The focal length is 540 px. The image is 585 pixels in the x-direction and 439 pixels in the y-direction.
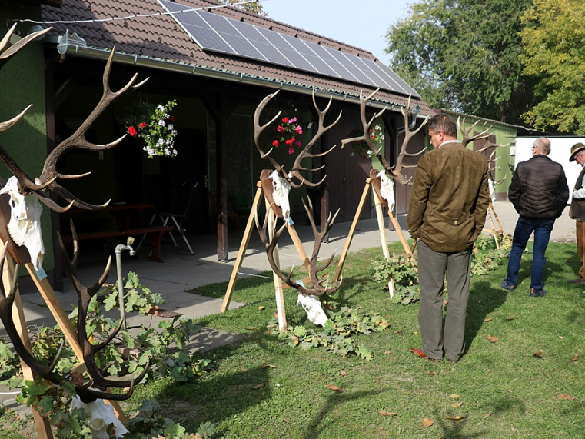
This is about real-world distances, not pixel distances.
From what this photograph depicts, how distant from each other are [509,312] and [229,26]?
9247 millimetres

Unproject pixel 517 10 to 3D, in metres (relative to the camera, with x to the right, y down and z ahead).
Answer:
(14.18, -13.16, 33.87)

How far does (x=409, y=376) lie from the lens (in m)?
4.52

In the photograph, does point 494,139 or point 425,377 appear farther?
point 494,139

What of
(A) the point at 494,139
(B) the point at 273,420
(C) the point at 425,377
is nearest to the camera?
(B) the point at 273,420

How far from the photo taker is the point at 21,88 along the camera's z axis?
22.5 ft

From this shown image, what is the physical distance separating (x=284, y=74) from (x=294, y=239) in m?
7.52

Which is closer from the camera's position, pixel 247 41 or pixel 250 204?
pixel 247 41

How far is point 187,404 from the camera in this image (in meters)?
3.93

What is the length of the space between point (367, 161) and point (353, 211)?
1.68 m

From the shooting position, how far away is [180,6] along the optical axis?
11.6 m

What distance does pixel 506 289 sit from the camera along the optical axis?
7.54 meters

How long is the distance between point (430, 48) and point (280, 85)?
34.9 metres

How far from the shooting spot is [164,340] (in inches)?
166

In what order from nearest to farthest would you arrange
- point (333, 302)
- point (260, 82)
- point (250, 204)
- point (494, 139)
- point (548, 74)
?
point (333, 302) < point (260, 82) < point (250, 204) < point (494, 139) < point (548, 74)

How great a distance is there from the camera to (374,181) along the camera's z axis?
7.02 m

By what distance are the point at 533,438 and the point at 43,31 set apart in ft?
12.1

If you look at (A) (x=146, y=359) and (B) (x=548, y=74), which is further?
(B) (x=548, y=74)

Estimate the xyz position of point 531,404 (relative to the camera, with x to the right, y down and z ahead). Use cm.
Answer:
(179, 138, 402)

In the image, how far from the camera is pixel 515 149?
24931 millimetres

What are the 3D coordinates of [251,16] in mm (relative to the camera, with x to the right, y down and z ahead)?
(-1099, -5475, 14521)

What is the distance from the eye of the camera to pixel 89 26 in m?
8.72

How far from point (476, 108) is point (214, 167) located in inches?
1173
